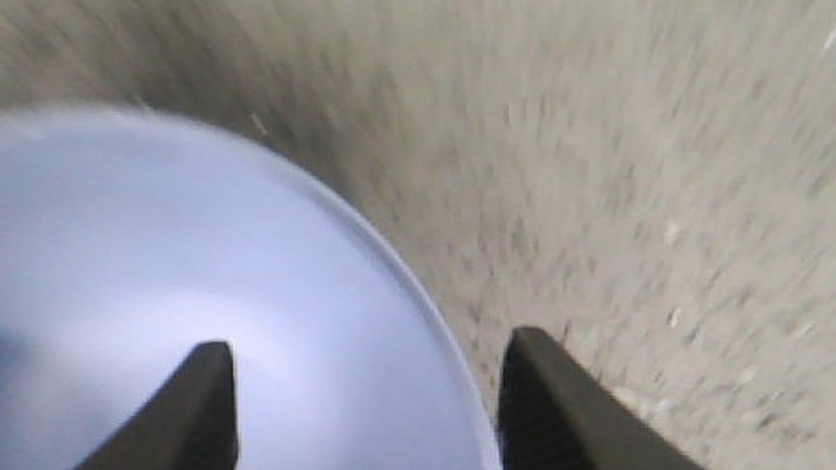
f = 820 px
- the light blue bowl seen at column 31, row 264 left-right relation to gripper: Left.
- the light blue bowl offset from the fingertips along pointing direction: 78 millimetres.
